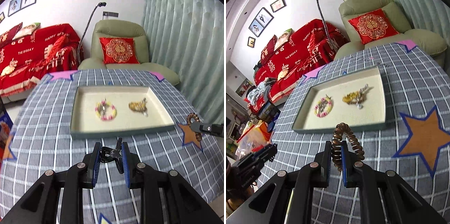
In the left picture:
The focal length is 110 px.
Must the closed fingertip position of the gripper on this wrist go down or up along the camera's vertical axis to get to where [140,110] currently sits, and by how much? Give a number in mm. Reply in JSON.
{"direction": "up", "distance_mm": 48}

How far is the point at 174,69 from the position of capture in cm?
99.6

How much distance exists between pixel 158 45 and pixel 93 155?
1.535 m

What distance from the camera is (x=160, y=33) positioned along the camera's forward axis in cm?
100.4

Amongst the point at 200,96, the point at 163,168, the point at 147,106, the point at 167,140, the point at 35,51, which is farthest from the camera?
the point at 35,51

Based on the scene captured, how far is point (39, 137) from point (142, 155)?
0.273 m

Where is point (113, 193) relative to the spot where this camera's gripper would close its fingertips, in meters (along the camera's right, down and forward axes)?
(0.003, 0.115, 0.034)

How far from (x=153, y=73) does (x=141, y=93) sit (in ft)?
1.122

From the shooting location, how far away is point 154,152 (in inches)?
9.35

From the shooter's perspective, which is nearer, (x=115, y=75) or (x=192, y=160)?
(x=192, y=160)

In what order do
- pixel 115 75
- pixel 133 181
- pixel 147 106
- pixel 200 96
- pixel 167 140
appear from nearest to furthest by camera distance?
pixel 133 181
pixel 167 140
pixel 147 106
pixel 115 75
pixel 200 96

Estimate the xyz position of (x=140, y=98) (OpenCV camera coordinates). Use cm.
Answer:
(11.0, -5.5, 40.4)

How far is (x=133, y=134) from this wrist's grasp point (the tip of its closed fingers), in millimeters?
143

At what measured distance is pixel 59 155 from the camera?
0.209m

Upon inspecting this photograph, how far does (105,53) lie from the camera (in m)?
1.043

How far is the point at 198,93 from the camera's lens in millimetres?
702

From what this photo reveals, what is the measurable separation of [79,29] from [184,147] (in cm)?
186.6

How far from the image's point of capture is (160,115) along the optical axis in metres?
0.342

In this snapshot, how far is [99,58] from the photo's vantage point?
3.616ft

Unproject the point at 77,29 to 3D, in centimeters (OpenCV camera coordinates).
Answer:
(-53.9, -130.8, 123.6)

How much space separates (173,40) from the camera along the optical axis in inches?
33.71

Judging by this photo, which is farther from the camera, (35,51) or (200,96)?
(35,51)

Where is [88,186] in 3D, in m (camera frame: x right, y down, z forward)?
(-0.017, 0.054, 0.063)

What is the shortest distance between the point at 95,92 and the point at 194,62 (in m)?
0.923

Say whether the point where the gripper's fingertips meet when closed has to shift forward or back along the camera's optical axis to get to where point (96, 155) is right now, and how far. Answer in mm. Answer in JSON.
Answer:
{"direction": "back", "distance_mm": 34}

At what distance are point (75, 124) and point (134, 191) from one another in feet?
0.718
